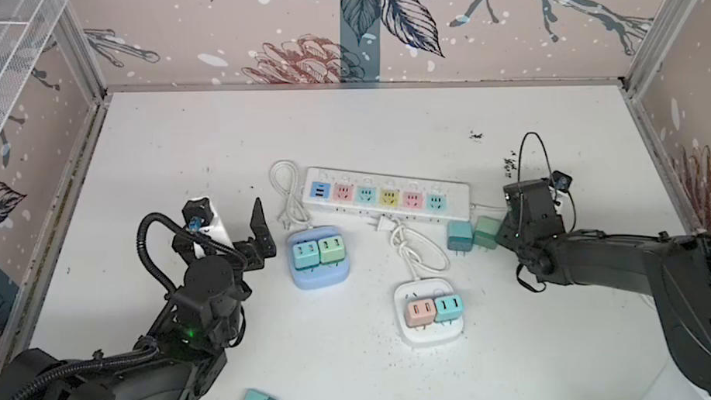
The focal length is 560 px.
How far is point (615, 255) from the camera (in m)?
0.61
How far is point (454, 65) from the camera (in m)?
1.24
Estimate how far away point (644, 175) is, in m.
1.08
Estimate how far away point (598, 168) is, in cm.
108.1
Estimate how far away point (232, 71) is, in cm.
125.8
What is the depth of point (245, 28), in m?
1.16
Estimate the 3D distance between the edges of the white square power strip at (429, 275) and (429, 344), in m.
0.11
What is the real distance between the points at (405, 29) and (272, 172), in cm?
41.0
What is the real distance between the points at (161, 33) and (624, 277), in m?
0.96
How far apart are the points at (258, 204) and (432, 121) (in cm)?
48.9
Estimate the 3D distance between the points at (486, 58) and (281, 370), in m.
0.76
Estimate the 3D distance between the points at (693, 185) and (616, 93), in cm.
25.3
